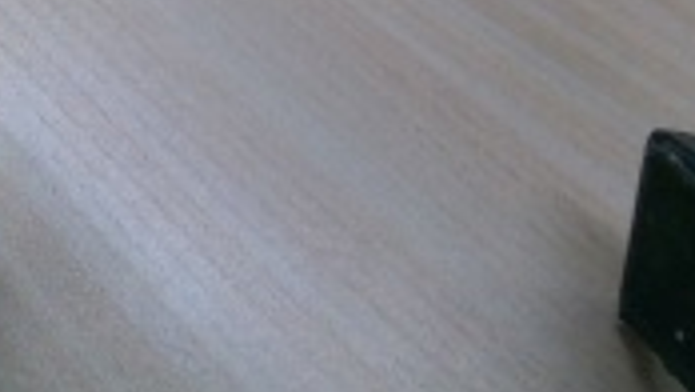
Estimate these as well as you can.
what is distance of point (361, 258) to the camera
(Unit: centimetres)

That's 10.8 cm.

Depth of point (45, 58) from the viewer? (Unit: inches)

Roughly 4.5 in from the viewpoint.

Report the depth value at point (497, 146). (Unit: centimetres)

It's roughly 11.7 cm from the lens.

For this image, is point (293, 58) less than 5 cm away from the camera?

No

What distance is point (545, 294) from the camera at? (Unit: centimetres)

Around 10.9 cm.

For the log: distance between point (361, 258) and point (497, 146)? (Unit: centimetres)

About 2.4 cm.

